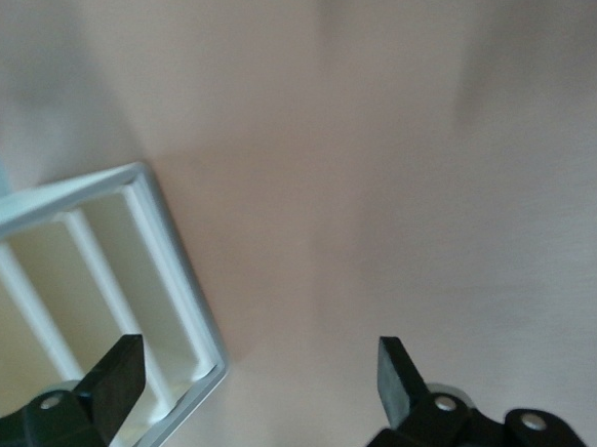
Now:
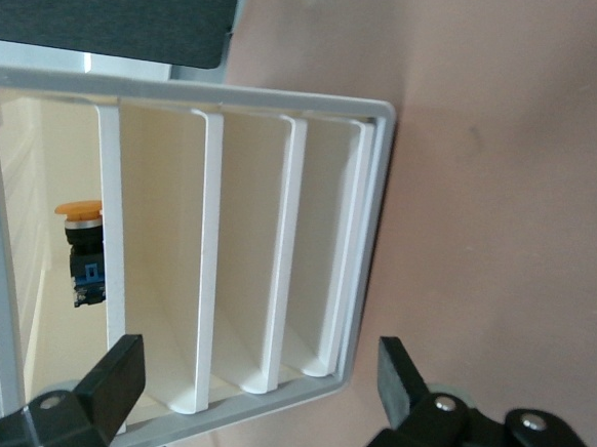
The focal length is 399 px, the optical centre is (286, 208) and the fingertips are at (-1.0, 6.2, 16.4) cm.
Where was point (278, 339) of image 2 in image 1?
[154, 370]
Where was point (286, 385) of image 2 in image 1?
[183, 398]
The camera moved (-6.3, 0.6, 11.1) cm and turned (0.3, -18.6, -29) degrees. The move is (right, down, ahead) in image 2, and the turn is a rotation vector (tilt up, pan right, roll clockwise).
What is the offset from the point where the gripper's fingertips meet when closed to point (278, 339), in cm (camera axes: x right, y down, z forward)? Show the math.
Same point in image 1: (154, 370)
Lens distortion: small
Without the rotation = (154, 370) rotated by (-0.3, 18.6, 29) degrees = (226, 312)
Parallax in x = 226 - 278 = -52 px
Pixels from centre = 226 - 286 = -60 px
Depth = (focal length · move right - pixels from centre · move ahead) / parallax = (399 · (-6.3) - (-60) · 11.1) / (-52) = (-2513.7 - (-666)) / (-52) = -1847.7 / (-52) = 35.5 cm
Right of the camera = (x - centre x) · depth / focal length = (278 - 286) · 35.5 / 399 = -0.7 cm
Down from the camera = (y - centre y) · depth / focal length = (339 - 208) · 35.5 / 399 = 11.7 cm
From the fingertips = (right, down, depth) - fingertips = (-0.7, 11.7, 35.5) - (-1.0, 6.2, 16.4) = (0.3, 5.5, 19.1) cm
Is that point where the fingertips would close? no
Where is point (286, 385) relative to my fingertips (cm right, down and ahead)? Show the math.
Same point in image 1: (183, 398)
Lens distortion: small
Without the rotation = (183, 398) rotated by (-0.3, 18.6, 29) degrees = (235, 350)
Parallax in x = 235 - 286 = -51 px
Pixels from centre = 235 - 286 = -51 px
Depth = (focal length · move right - pixels from centre · move ahead) / parallax = (399 · (-6.3) - (-51) · 11.1) / (-51) = (-2513.7 - (-566.1)) / (-51) = -1947.6 / (-51) = 38.2 cm
Right of the camera = (x - centre x) · depth / focal length = (286 - 286) · 38.2 / 399 = 0.0 cm
Down from the camera = (y - centre y) · depth / focal length = (385 - 208) · 38.2 / 399 = 16.9 cm
From the fingertips = (right, down, depth) - fingertips = (0.0, 16.9, 38.2) - (-1.0, 6.2, 16.4) = (1.0, 10.7, 21.8) cm
Is that point where the fingertips would close? no
